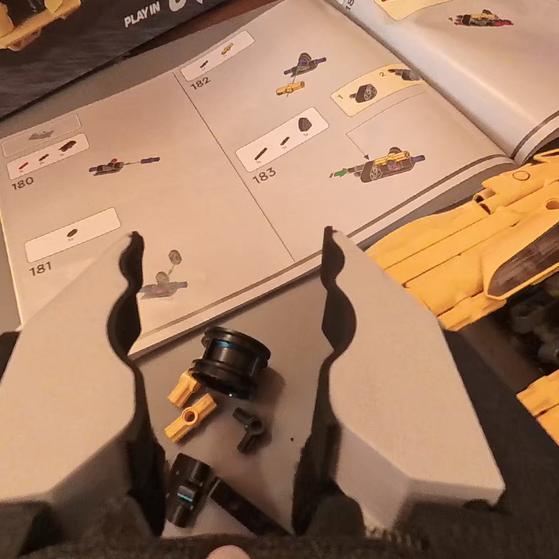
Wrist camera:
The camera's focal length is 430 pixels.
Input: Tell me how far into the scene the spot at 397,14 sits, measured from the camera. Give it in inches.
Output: 11.0in
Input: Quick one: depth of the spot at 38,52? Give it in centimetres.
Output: 27.7cm
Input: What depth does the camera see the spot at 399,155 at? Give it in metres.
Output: 0.234m
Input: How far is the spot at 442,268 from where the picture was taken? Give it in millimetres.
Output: 163mm
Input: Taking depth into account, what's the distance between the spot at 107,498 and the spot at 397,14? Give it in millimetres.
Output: 311mm
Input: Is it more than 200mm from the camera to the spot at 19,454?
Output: No
